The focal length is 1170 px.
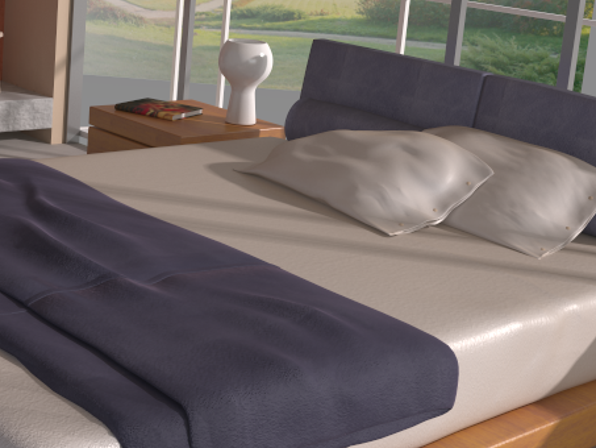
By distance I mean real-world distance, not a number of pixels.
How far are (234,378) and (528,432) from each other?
0.93 meters

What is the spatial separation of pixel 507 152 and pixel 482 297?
2.86ft

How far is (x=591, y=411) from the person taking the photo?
303 centimetres

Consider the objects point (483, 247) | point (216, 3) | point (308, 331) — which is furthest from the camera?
point (216, 3)

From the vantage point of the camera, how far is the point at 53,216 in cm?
305

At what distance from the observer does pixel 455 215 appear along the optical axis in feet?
11.6

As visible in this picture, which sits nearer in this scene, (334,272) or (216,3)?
(334,272)

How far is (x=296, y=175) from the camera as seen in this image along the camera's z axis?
372cm

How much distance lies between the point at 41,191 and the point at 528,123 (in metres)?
1.62

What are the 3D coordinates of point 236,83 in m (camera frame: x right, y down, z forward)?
(-0.25, -0.57, 4.72)

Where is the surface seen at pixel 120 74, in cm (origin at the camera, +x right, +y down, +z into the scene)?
(-360, -303, 2339)

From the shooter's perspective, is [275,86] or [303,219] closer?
[303,219]

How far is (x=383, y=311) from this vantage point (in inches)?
109

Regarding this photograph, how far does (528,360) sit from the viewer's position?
288 cm

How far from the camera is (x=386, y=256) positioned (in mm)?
3187

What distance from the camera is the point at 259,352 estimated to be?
7.67ft

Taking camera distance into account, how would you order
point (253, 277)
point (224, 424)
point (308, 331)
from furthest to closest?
1. point (253, 277)
2. point (308, 331)
3. point (224, 424)

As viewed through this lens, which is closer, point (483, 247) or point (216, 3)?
point (483, 247)

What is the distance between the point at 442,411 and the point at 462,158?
119cm

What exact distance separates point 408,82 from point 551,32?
805 inches

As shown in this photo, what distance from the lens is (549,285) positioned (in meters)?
3.08

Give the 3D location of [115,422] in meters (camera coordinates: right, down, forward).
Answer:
(-0.32, 0.35, 2.05)

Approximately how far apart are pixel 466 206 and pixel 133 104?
6.02 feet
